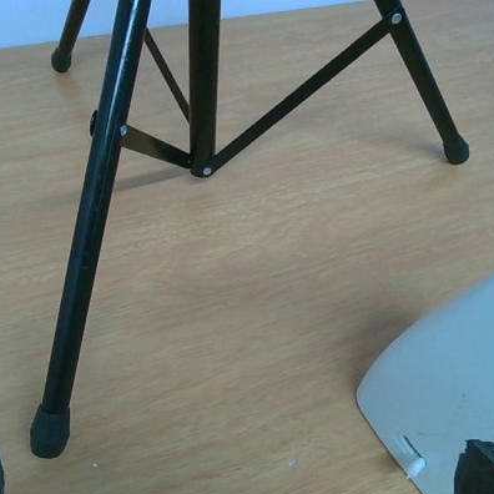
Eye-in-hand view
> How far must I translate sideways so my jaws align with the tripod leg seen at (x=50, y=424)? Answer in metres.
0.087 metres to the left, roughly.
> What is the remaining forward travel for the fingers to reach the tripod leg seen at (x=50, y=424)? Answer in metres.
That'd be 0.112 metres.
